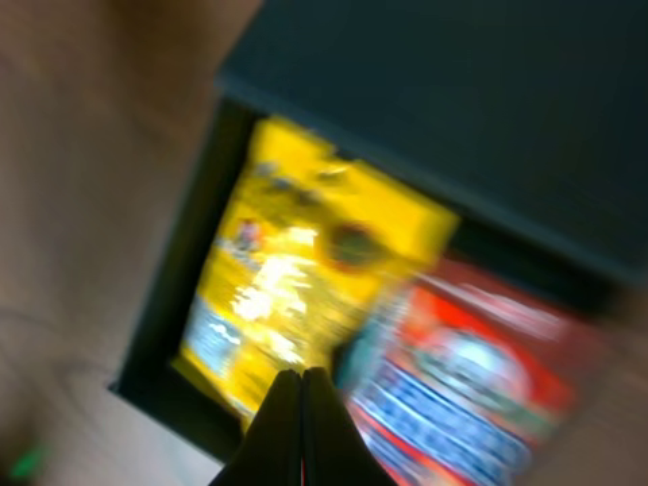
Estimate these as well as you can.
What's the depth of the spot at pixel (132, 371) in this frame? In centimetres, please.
24.6 cm
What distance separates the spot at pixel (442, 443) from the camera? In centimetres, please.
19.7 cm
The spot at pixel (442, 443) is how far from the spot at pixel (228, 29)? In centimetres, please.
26.3 cm
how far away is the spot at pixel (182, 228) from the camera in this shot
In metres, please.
0.226 m
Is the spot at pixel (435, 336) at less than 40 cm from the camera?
yes
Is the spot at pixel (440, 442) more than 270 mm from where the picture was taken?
no
